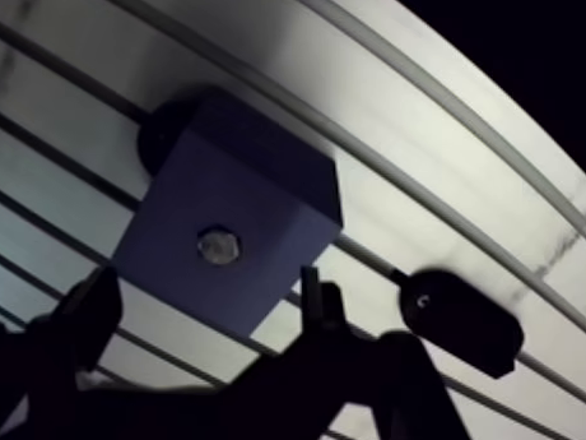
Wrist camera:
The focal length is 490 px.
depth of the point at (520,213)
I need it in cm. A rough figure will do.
27 cm
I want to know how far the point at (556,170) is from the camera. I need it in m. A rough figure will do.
0.25 m
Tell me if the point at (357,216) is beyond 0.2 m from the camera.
yep
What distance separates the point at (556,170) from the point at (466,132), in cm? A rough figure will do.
6 cm
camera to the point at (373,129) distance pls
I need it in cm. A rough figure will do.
25 cm
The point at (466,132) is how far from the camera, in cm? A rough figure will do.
25 cm
